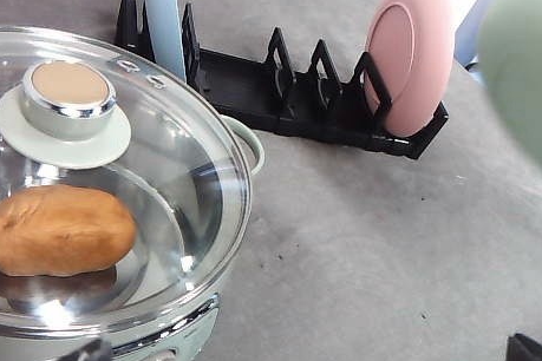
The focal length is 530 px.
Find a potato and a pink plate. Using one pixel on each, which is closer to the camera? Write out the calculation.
Potato: at (58, 229), depth ≈ 34.5 cm
Pink plate: at (411, 52), depth ≈ 63.6 cm
Compare the depths: 34.5 < 63.6
Answer: potato
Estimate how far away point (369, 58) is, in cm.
73.0
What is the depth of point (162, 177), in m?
0.445
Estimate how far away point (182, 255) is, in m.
0.431
